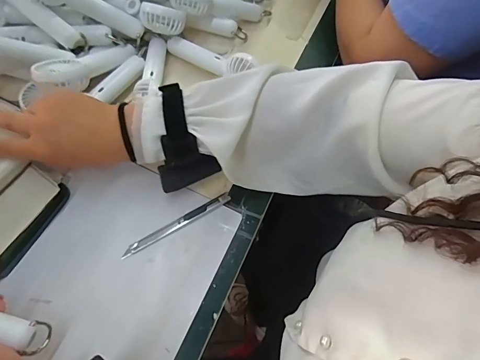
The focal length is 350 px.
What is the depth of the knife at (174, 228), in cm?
40.5
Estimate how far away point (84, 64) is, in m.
0.422
